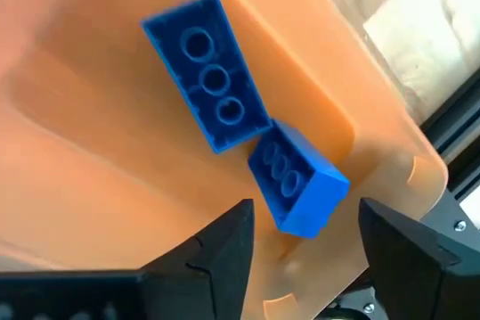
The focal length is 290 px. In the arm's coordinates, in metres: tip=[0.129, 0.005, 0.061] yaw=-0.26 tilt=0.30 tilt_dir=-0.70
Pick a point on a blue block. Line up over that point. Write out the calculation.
Blue block: at (304, 185)
Where the gripper would land: (291, 176)
Offset right in the image: about 0.003 m
Offset up in the image: about 0.000 m
Image right, in the arm's axes = (cos(yaw), sin(yaw)) = (cos(-0.26), sin(-0.26)) = (0.966, -0.257)
Image up, in the arm's axes = (-sin(yaw), cos(yaw)) = (0.257, 0.966)
Move = offset right * image right + offset up * image up = 0.003 * (0.966, -0.257) + 0.000 * (0.257, 0.966) = (0.003, -0.001) m
Target = tip + move = (0.129, 0.005) + (0.003, -0.001) = (0.132, 0.004) m
Length of the move = sqrt(0.003^2 + (-0.001)^2) = 0.003 m
Lined up already (within 0.02 m)? 0.003 < 0.02, so yes
